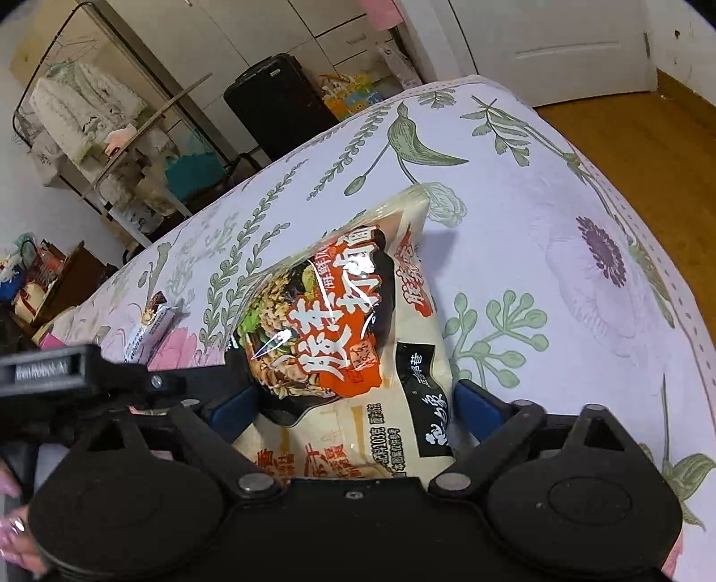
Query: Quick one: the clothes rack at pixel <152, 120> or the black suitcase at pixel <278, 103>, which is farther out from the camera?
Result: black suitcase
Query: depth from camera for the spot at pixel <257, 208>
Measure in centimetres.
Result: 36.3
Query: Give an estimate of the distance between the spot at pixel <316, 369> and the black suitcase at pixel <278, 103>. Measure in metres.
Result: 1.546
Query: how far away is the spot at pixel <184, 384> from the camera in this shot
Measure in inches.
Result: 4.9
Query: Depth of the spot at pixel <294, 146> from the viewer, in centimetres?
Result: 148.0
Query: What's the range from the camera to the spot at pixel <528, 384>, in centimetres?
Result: 13.0
